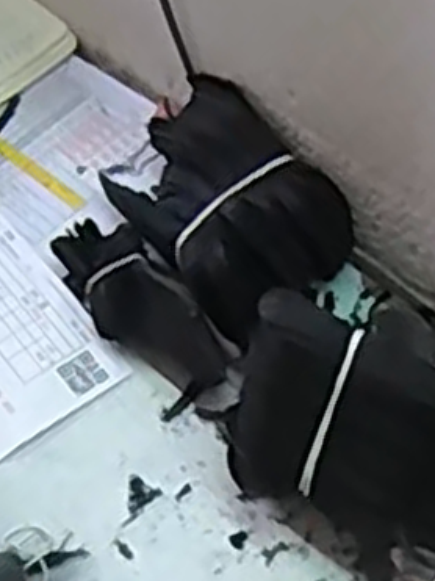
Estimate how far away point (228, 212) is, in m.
0.682
